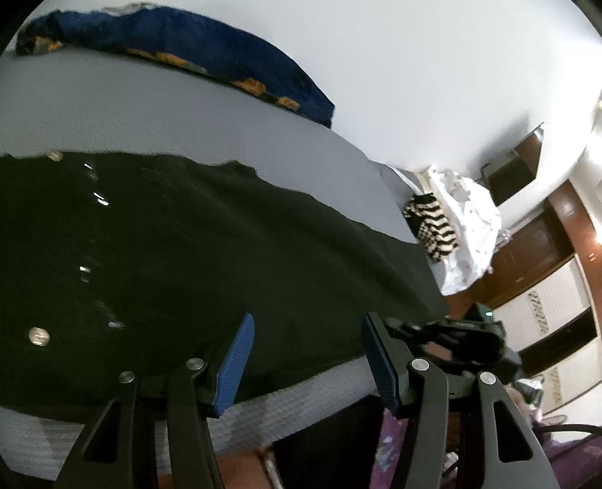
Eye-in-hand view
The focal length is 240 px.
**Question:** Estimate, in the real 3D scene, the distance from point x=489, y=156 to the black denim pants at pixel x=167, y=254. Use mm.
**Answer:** 1569

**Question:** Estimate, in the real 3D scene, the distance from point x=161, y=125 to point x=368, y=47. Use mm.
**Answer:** 558

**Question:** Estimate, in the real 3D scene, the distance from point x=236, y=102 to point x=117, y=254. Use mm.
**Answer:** 380

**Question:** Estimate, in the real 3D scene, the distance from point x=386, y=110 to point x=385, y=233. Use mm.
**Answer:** 465

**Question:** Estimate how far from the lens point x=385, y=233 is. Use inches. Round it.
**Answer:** 20

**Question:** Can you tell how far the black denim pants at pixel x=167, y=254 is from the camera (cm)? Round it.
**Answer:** 17

